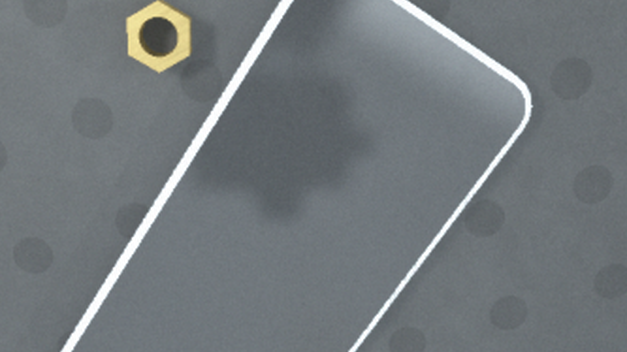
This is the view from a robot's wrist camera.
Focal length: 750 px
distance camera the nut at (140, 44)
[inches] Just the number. 7.7
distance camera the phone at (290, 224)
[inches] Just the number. 8.4
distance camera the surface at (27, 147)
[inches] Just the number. 8.2
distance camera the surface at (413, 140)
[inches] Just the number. 8.2
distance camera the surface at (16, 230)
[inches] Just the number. 8.5
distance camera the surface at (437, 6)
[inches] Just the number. 8.2
